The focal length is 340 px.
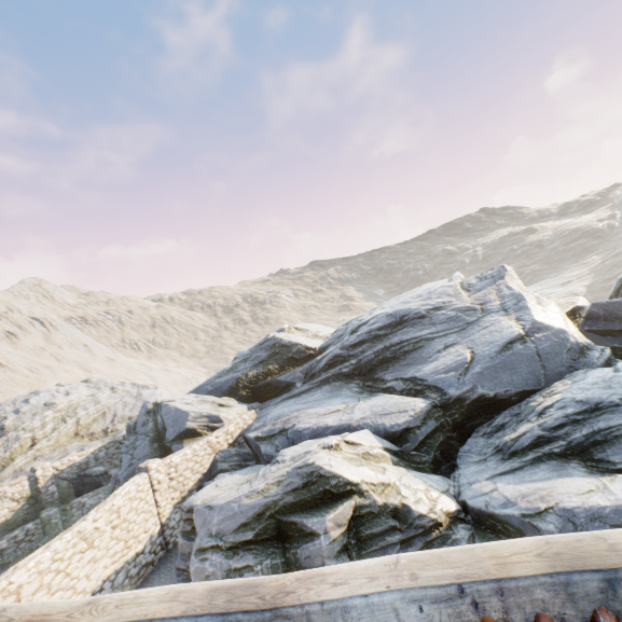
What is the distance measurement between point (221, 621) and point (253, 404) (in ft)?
63.9

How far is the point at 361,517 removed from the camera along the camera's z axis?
8649 mm

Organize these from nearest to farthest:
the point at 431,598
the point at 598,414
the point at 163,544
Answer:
1. the point at 431,598
2. the point at 598,414
3. the point at 163,544

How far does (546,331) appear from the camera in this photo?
12.3m

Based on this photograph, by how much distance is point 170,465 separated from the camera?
45.6 feet

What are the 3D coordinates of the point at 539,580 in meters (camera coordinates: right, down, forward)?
(0.83, 0.98, 1.24)

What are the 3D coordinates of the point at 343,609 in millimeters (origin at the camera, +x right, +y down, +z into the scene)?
(130, 1189, 1378)

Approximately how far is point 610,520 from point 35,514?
22694 millimetres

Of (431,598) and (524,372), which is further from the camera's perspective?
(524,372)

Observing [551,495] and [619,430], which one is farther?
[619,430]

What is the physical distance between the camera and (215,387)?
838 inches

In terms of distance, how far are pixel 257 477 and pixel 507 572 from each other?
1051cm

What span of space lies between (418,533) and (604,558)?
8.65 meters

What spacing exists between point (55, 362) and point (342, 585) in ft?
269

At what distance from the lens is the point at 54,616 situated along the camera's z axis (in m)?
1.77

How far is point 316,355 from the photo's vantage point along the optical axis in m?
23.3

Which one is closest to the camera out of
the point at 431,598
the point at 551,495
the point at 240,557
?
the point at 431,598

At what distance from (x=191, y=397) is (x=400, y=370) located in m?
12.1

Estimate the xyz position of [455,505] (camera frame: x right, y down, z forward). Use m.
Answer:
(3.86, 5.19, 9.17)

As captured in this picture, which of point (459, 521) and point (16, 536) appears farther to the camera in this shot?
point (16, 536)

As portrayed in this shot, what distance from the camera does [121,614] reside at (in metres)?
1.64

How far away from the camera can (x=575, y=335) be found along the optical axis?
1226 cm

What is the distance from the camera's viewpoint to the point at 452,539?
844cm
